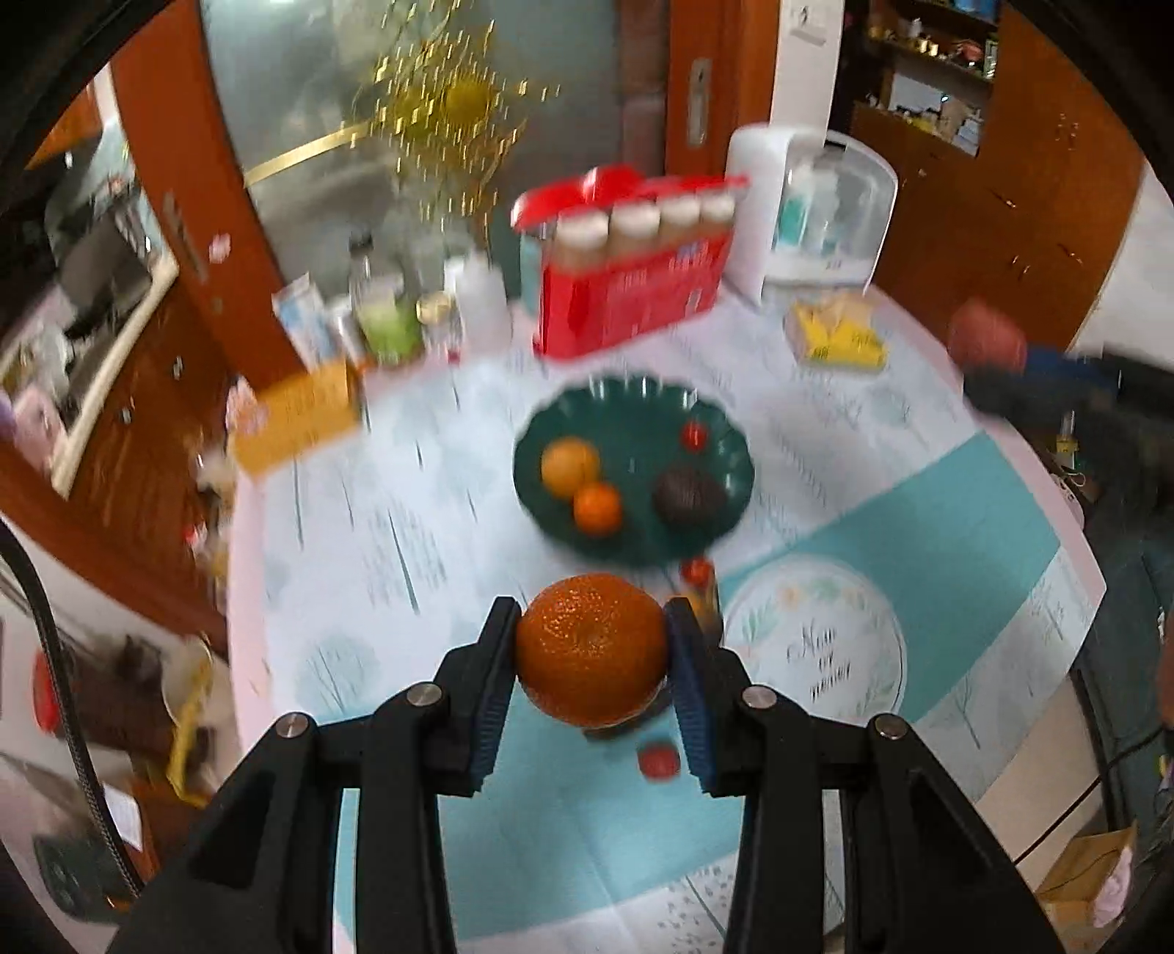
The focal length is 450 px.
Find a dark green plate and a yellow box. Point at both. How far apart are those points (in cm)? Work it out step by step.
Dark green plate: pixel (723, 456), depth ~ 45.2 cm
Yellow box: pixel (298, 419), depth ~ 46.4 cm
Difference across the image ~ 49.4 cm
Depth difference = 46.4 - 45.2 = 1.2 cm
Straight-line distance = sqrt(difference across the image**2 + depth difference**2) = sqrt(49.4**2 + 1.2**2) = 49.4 cm
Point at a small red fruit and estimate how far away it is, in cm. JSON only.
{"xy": [659, 762], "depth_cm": 28.9}
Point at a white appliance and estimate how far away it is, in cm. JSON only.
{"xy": [815, 213], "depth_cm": 53.2}
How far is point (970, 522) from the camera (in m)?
0.410
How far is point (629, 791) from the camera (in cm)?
29.9
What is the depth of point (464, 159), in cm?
45.9
